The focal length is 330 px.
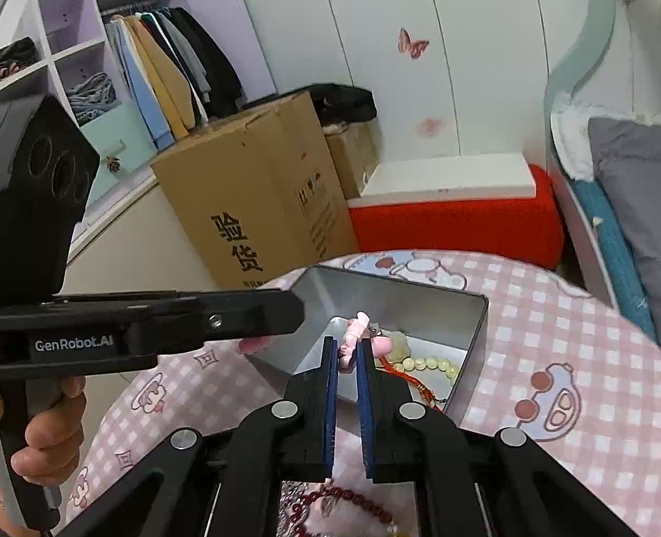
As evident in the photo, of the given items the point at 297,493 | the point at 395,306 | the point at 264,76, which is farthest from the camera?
the point at 264,76

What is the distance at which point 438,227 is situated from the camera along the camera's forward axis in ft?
3.54

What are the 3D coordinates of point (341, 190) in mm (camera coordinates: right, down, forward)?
(39, -282, 1153)

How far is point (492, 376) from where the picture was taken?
0.21m

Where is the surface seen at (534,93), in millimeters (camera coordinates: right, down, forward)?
(762, -663, 924)

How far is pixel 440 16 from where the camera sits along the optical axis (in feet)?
2.85

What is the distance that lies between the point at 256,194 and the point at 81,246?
1.730 feet

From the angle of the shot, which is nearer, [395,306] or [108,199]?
[395,306]

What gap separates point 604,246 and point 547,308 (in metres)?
0.60

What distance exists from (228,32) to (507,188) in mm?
1268

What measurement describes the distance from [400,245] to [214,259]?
66.0 centimetres

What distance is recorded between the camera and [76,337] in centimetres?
6.5

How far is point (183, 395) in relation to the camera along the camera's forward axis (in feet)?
0.91

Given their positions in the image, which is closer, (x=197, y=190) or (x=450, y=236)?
(x=197, y=190)

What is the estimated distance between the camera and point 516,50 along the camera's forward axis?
0.84 m

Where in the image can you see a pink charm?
(354, 332)

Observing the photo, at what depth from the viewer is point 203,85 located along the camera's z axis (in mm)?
1054

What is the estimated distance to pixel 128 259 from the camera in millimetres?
847
